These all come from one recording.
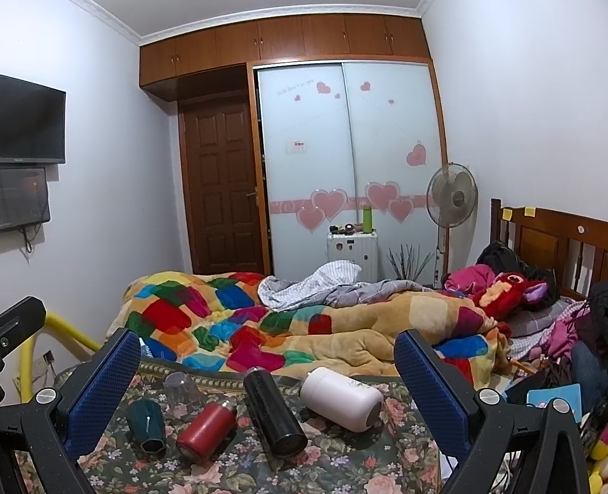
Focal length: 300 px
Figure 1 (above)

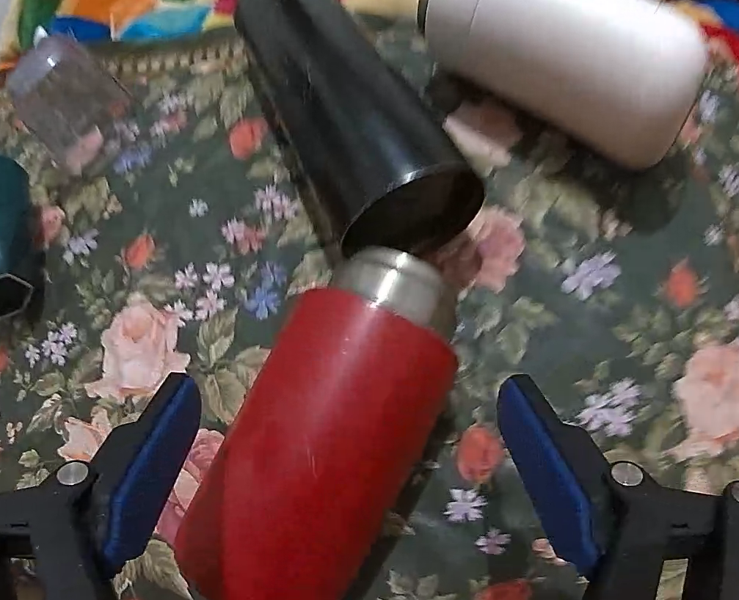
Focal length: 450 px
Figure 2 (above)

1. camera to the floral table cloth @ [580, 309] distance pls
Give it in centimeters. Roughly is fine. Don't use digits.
Eighteen centimetres
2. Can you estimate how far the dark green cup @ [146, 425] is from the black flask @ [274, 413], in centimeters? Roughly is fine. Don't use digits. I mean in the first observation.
Twenty-two centimetres
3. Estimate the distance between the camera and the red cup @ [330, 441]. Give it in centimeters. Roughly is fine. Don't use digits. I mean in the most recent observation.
Twelve centimetres
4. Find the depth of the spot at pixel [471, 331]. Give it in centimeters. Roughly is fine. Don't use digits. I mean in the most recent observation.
Eighteen centimetres
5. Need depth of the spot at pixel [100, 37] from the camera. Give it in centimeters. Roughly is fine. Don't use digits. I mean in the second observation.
Forty-three centimetres
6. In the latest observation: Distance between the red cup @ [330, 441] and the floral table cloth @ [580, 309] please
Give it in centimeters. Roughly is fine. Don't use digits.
Twelve centimetres
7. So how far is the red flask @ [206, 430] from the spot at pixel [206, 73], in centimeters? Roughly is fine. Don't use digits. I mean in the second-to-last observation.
Two hundred fifty-five centimetres
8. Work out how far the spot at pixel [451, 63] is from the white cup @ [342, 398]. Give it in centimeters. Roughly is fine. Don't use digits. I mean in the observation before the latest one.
Two hundred thirty-one centimetres
